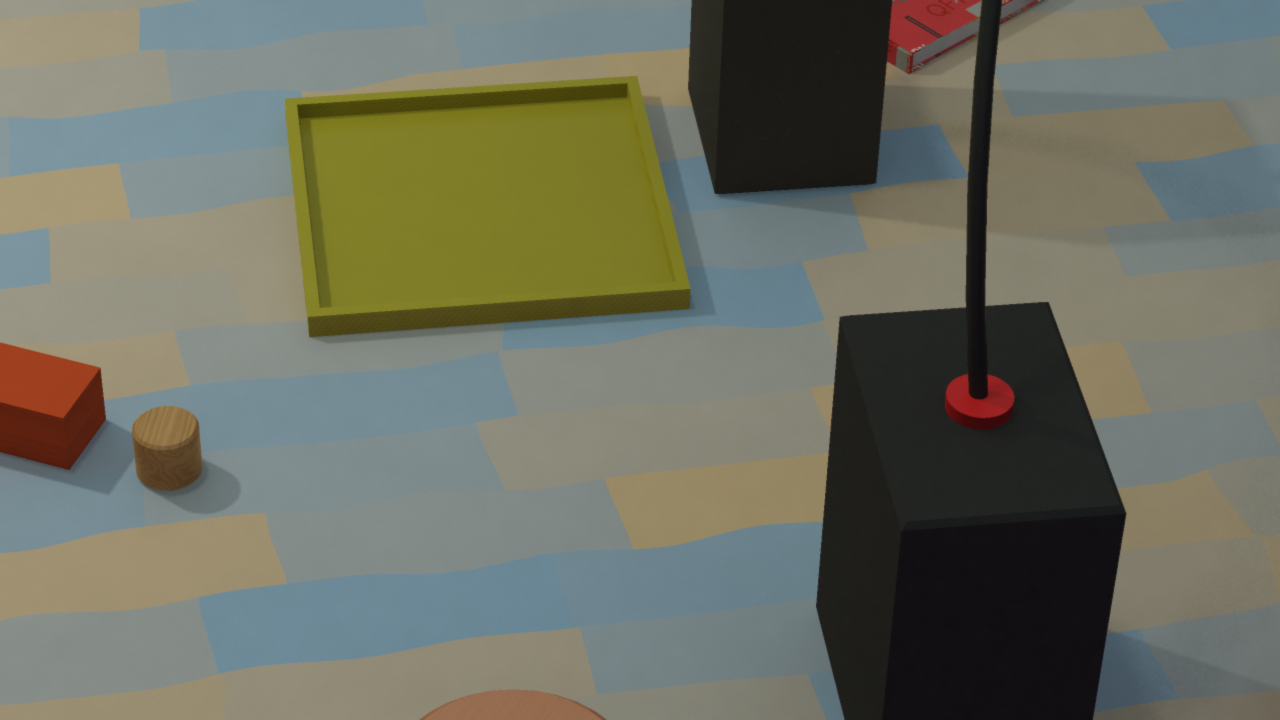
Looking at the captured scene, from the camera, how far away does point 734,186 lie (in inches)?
53.83

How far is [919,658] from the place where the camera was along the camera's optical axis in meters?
1.051

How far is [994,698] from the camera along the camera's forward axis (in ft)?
3.505

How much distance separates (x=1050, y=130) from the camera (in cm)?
141.2

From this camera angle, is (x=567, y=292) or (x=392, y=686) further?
(x=567, y=292)

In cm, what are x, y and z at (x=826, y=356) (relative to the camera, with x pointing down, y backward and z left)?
(-0.1, -129.2, -7.4)

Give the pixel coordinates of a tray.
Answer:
(481, 206)

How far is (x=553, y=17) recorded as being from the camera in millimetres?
1469

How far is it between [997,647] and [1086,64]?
46.4 centimetres

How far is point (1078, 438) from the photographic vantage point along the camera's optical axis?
104.6cm

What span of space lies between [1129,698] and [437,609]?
24.9 cm

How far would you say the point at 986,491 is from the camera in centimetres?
102.5

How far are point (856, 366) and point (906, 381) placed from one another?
1.8cm

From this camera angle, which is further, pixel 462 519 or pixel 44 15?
pixel 44 15

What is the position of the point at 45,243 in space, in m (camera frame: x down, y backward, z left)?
(-0.048, -1.335, 0.243)

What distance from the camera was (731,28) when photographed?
1315 mm

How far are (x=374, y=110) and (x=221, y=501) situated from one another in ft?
0.813

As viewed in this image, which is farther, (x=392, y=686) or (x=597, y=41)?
(x=597, y=41)
